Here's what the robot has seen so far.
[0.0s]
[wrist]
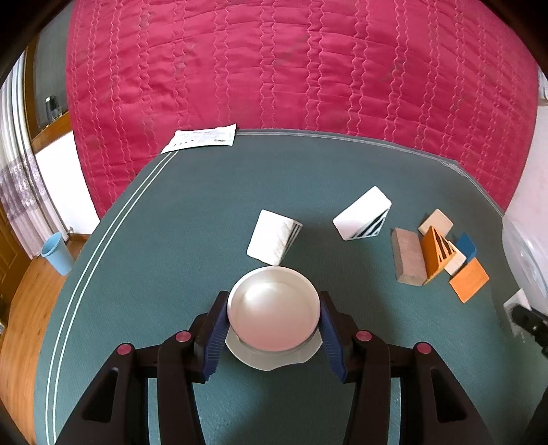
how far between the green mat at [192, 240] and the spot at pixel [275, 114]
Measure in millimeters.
approx. 364 mm
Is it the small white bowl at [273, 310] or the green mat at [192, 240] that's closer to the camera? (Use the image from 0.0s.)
the small white bowl
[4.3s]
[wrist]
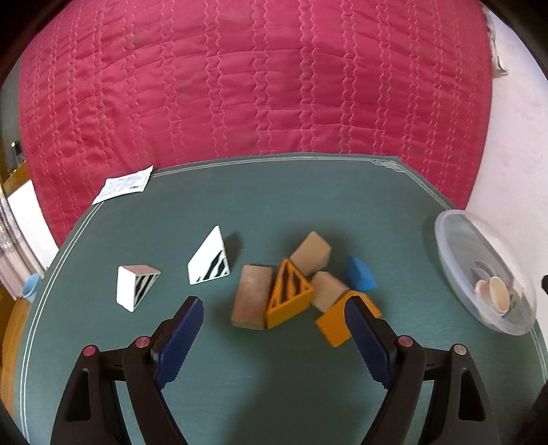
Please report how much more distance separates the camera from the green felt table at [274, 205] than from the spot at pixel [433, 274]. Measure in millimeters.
approx. 103 mm
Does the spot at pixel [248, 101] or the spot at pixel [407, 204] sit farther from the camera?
the spot at pixel [248, 101]
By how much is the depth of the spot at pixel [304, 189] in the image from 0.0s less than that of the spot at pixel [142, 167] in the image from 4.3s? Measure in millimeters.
166 mm
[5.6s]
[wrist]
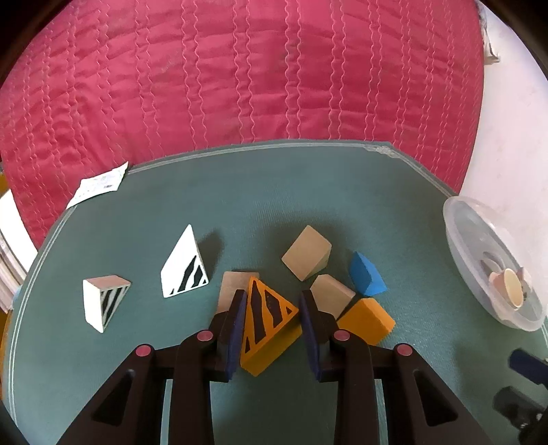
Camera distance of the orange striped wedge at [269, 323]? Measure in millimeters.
approx. 106 mm
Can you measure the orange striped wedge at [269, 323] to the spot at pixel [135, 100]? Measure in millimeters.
approx. 470 mm
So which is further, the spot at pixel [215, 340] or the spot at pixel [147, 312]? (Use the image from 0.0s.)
the spot at pixel [147, 312]
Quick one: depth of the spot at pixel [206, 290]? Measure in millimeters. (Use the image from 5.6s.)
approx. 163 mm
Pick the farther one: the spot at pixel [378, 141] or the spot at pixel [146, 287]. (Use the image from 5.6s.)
the spot at pixel [378, 141]
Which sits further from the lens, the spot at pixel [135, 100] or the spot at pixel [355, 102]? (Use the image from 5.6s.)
the spot at pixel [355, 102]
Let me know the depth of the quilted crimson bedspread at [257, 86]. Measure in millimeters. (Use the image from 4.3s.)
approx. 362 mm
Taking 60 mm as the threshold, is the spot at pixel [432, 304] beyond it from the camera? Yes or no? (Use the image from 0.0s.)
yes
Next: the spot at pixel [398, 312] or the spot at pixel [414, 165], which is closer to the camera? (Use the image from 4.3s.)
the spot at pixel [398, 312]
